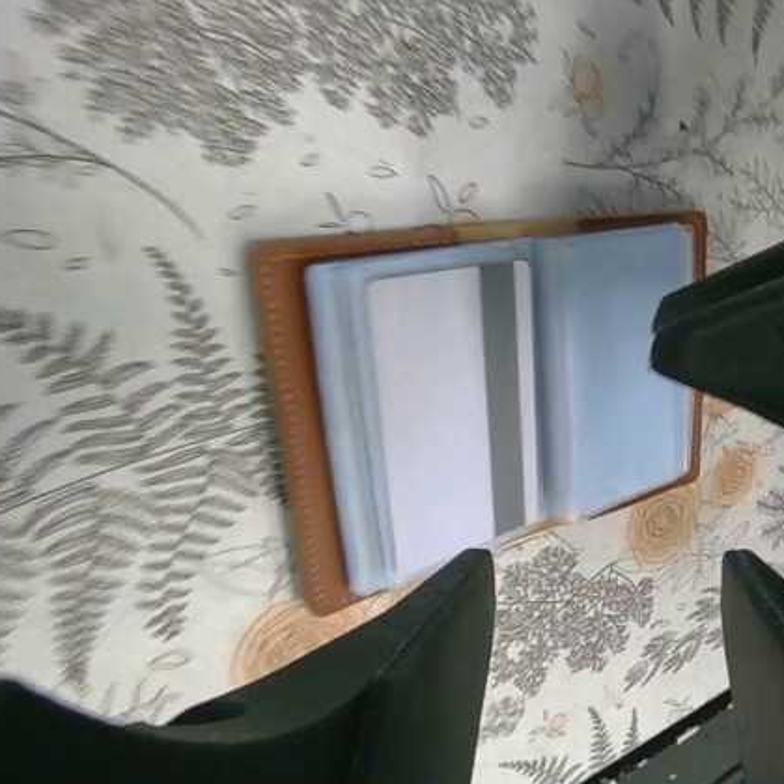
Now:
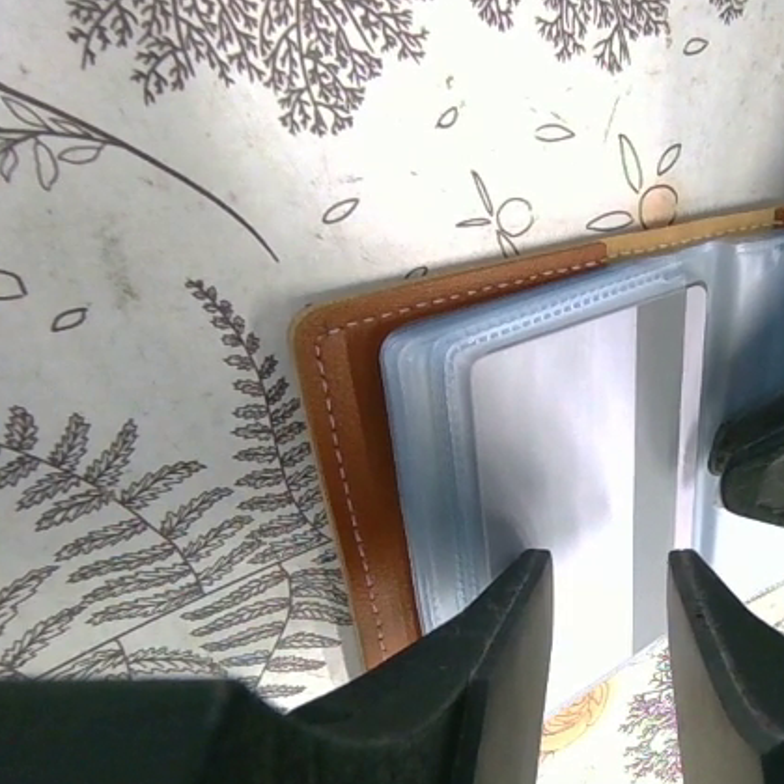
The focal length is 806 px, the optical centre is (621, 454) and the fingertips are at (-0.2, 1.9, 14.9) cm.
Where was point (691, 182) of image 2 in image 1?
[487, 207]
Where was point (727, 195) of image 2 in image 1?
[518, 215]
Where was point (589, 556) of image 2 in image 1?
[458, 446]
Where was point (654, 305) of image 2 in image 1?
[491, 268]
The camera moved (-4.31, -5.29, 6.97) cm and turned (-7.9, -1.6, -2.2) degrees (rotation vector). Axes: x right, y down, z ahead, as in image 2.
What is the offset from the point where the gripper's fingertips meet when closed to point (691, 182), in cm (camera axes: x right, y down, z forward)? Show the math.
Match in image 1: (487, 207)
Lens distortion: small
With the camera's turn undone = (487, 207) rotated by (7.9, 1.6, 2.2) degrees = (516, 76)
Disparity in x = 516 − 691 = -175 px
Pixels from centre = 516 − 621 = -105 px
Depth = (focal length × move right − pixels from centre × move ahead) / disparity = (806 × (-4.31) − (-105) × 6.97) / (-175) = (-3473.86 − (-731.85)) / (-175) = -2742.01 / (-175) = 15.7 cm
Right of the camera = (x − centre x) × depth / focal length = (691 − 621) × 15.7 / 806 = 1.4 cm
Down from the camera = (y − centre y) × depth / focal length = (182 − 454) × 15.7 / 806 = -5.3 cm
From the fingertips = (right, down, depth) − fingertips = (1.4, -5.3, 15.7) − (-0.2, 1.9, 14.9) = (1.6, -7.2, 0.8) cm
Between the fingers? no
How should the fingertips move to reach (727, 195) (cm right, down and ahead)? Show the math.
Match in image 1: (518, 215)
Lens distortion: small
With the camera's turn undone = (518, 215) rotated by (7.9, 1.6, 2.2) degrees = (548, 85)
Disparity in x = 548 − 727 = -179 px
Pixels from centre = 548 − 621 = -73 px
Depth = (focal length × move right − pixels from centre × move ahead) / disparity = (806 × (-4.31) − (-73) × 6.97) / (-179) = (-3473.86 − (-508.81)) / (-179) = -2965.05 / (-179) = 16.6 cm
Right of the camera = (x − centre x) × depth / focal length = (727 − 621) × 16.6 / 806 = 2.2 cm
Down from the camera = (y − centre y) × depth / focal length = (195 − 454) × 16.6 / 806 = -5.3 cm
From the fingertips = (right, down, depth) − fingertips = (2.2, -5.3, 16.6) − (-0.2, 1.9, 14.9) = (2.4, -7.2, 1.7) cm
Between the fingers? no
